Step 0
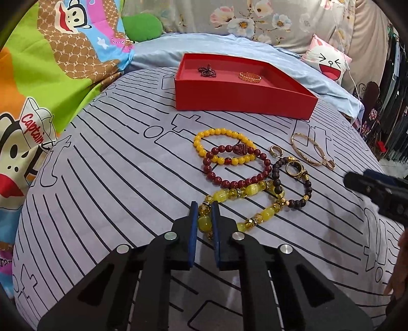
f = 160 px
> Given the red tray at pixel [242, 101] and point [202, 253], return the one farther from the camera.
red tray at pixel [242, 101]
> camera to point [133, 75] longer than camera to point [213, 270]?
yes
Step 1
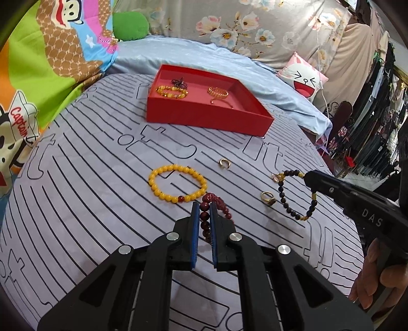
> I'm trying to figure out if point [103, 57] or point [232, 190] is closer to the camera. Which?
point [232, 190]
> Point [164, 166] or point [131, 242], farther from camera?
point [164, 166]
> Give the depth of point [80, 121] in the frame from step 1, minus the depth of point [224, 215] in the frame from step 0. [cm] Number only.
8.2
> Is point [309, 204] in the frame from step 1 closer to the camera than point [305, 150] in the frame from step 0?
no
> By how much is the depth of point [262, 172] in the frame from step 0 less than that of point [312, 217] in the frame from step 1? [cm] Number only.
5.9
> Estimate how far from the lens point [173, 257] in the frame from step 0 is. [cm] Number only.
6.3
